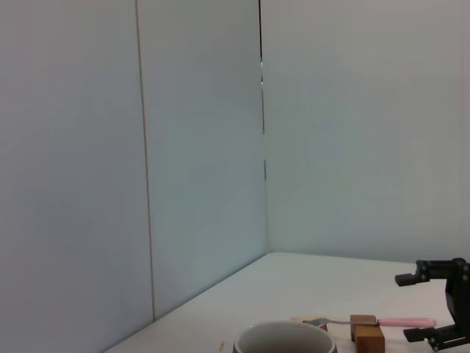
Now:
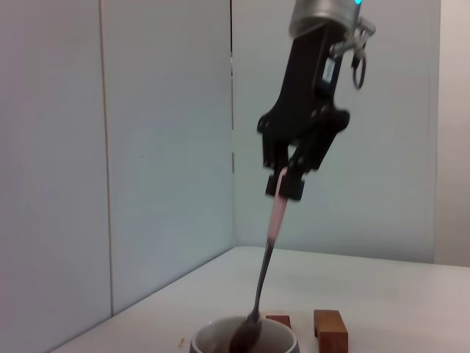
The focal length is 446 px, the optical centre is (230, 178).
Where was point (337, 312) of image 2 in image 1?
[373, 317]
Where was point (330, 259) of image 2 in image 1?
[365, 264]
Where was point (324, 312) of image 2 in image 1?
[361, 317]
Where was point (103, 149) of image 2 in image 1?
[145, 162]
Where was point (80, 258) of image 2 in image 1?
[125, 265]
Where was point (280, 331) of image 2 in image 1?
[318, 334]
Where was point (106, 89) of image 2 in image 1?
[146, 105]
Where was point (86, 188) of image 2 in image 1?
[129, 199]
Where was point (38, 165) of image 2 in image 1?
[87, 178]
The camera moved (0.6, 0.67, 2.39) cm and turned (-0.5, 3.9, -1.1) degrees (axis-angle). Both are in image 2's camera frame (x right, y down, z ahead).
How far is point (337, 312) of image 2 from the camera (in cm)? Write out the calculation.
Same point in image 1: (373, 317)
Lens distortion: small
Corrected for the turn = (373, 317) rotated by (0.5, -3.9, 1.1) degrees = (337, 313)
Disparity in y = 313 - 312 = 1 px, too small to triangulate
Estimated depth: about 52.6 cm
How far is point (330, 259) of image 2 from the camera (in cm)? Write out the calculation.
Same point in image 1: (365, 264)
Lens distortion: small
Corrected for the turn = (365, 264) rotated by (0.5, -3.9, 1.1) degrees = (331, 261)
Disparity in y = 261 - 259 = 2 px, too small to triangulate
Estimated depth: about 87.1 cm
